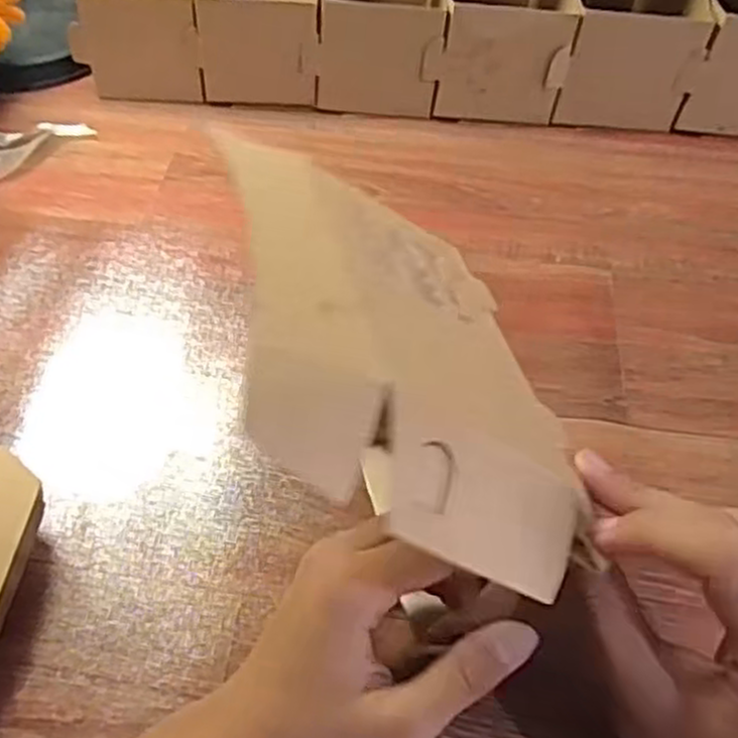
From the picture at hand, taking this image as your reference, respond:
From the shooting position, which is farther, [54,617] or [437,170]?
[437,170]

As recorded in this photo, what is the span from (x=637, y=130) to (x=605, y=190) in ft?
0.29

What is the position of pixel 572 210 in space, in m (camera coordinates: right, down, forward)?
(0.142, -0.113, 0.580)

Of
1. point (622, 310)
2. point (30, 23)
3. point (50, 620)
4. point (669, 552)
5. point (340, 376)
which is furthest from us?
point (30, 23)

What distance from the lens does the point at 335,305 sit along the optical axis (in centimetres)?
23.8

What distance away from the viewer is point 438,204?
57.6cm

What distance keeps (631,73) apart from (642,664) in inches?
18.74

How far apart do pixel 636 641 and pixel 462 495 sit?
9.6 centimetres

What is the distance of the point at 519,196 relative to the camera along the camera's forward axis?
589 millimetres

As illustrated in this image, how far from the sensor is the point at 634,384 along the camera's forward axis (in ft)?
1.55

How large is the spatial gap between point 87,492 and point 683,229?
42.9cm

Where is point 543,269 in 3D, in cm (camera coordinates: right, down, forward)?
(11.3, -6.6, 53.5)

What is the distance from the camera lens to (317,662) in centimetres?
28.8

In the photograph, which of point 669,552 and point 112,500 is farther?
point 112,500

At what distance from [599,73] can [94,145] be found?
1.287 feet

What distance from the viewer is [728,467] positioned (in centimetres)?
43.8

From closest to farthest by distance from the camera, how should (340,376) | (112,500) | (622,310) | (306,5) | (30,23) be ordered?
(340,376) → (112,500) → (622,310) → (306,5) → (30,23)

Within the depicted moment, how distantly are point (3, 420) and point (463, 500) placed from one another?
0.996ft

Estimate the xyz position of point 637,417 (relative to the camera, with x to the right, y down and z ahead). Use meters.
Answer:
(0.147, 0.027, 0.456)

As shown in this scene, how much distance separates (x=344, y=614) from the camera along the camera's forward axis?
29.2 cm

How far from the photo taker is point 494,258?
0.54 meters

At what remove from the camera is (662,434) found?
0.45m
